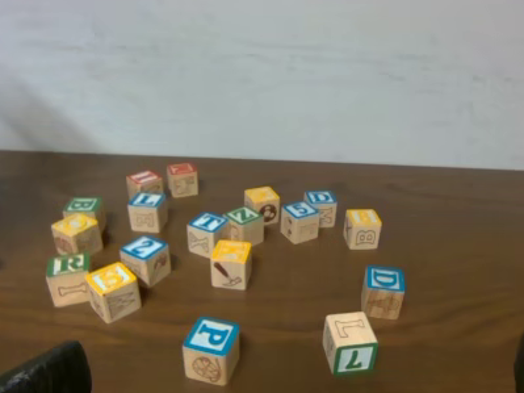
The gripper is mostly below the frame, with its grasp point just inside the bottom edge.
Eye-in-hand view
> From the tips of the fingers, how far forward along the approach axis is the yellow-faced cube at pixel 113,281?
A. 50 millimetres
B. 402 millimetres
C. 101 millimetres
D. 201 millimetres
D
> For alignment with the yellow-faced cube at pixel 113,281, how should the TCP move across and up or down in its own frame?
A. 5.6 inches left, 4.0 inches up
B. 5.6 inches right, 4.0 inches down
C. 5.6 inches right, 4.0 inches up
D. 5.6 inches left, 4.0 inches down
D
